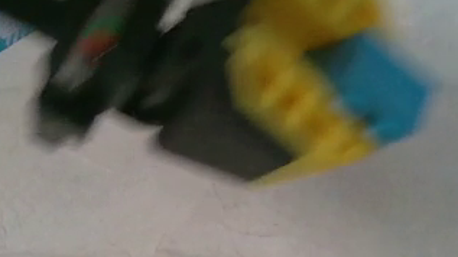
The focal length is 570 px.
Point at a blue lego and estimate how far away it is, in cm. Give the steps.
Position in the image: (377, 85)
Edge pixels: (337, 43), (416, 127)
Apparent size = sqrt((416 - 337)**2 + (127 - 43)**2) = 115 px
Real size ~ 3.6 cm
Depth = focal length * real size / apparent size = 570 * 3.6 / 115 = 17.8 cm
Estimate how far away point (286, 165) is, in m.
0.177
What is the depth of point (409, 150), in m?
0.342
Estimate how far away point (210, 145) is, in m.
0.181
